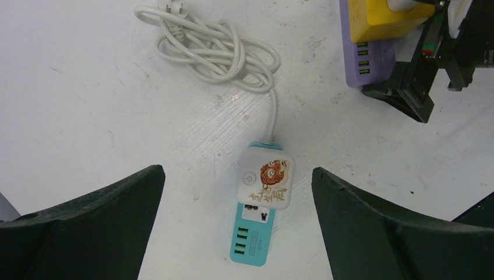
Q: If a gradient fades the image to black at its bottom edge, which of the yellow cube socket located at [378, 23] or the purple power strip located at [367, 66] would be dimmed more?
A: The purple power strip
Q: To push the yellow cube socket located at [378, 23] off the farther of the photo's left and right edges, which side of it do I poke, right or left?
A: Right
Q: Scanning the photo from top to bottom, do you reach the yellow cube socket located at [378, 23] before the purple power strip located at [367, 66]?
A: Yes
